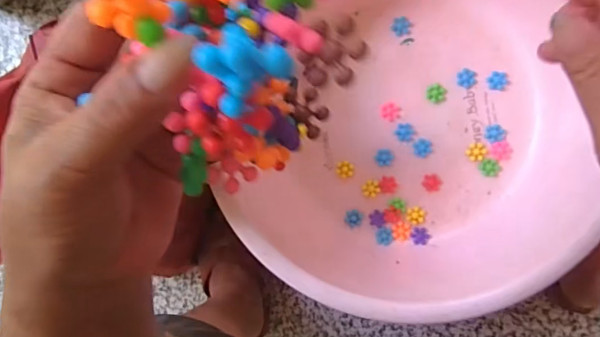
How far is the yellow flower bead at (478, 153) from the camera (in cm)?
65.8
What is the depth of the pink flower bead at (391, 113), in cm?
67.8
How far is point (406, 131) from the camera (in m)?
0.672
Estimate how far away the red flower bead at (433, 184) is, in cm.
67.0
